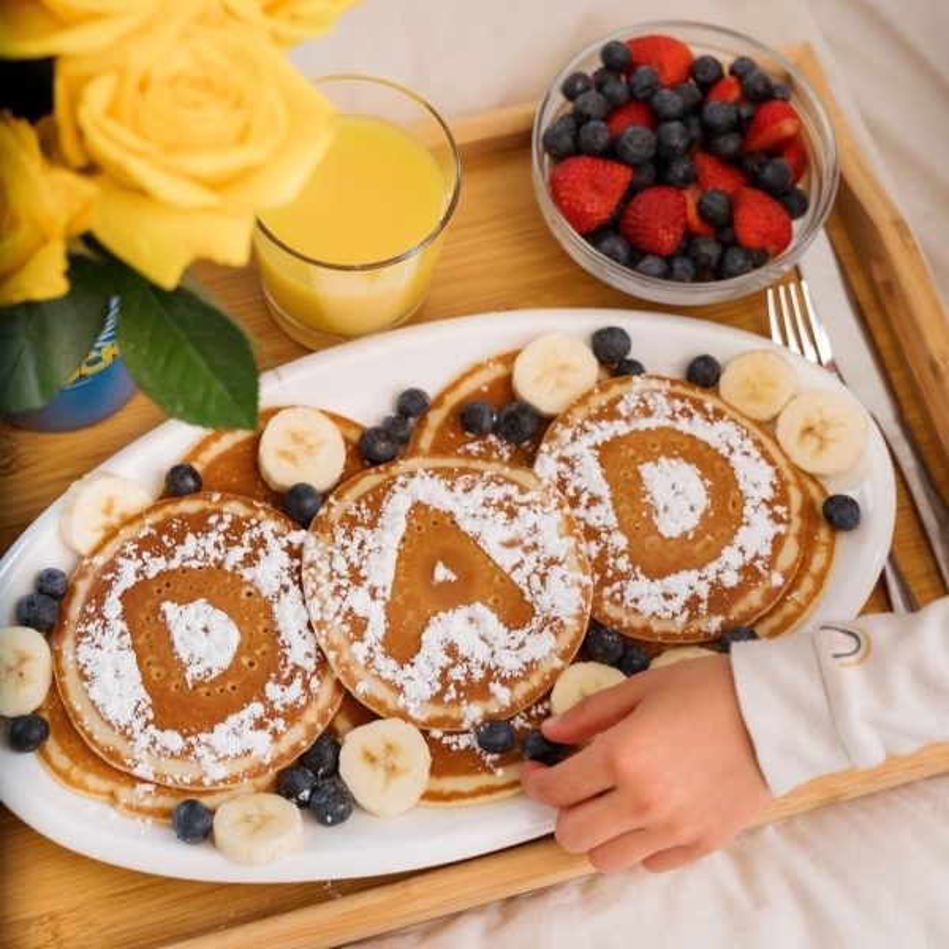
check: width of the clear glass bowl located at (810,182) < 50 mm?
A) Yes B) No

B) No

I'd like to know the width of the glass bowl of berries located at (682,162).
A) 56 mm B) 83 mm C) 124 mm D) 184 mm

C) 124 mm

how long is the thing, the glass of orange juice located at (362,215)
A) 105 mm B) 169 mm C) 273 mm

A) 105 mm

